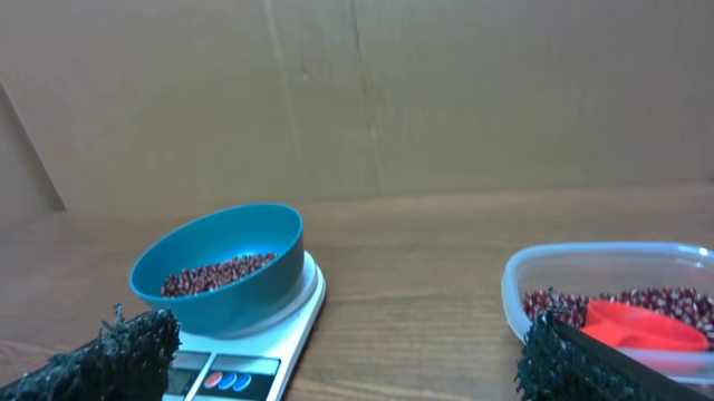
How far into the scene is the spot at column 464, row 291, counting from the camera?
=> Approximately 15.1 inches.
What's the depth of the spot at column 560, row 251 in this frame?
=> That's 11.8 inches.
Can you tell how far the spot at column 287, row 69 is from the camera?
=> The depth is 23.4 inches.
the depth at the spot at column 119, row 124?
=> It's 28.9 inches away.
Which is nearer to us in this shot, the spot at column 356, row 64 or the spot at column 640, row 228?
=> The spot at column 640, row 228 is closer to the camera.
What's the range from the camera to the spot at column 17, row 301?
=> Looks like 21.0 inches.
